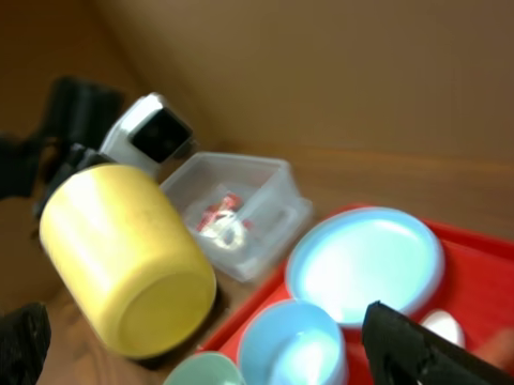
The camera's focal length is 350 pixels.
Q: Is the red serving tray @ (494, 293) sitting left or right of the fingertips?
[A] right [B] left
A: A
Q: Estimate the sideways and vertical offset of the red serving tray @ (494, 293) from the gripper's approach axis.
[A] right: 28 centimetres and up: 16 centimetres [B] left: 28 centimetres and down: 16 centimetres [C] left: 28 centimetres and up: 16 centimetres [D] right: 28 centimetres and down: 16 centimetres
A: D
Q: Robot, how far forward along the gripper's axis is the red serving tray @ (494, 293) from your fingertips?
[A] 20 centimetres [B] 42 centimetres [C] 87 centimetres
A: A
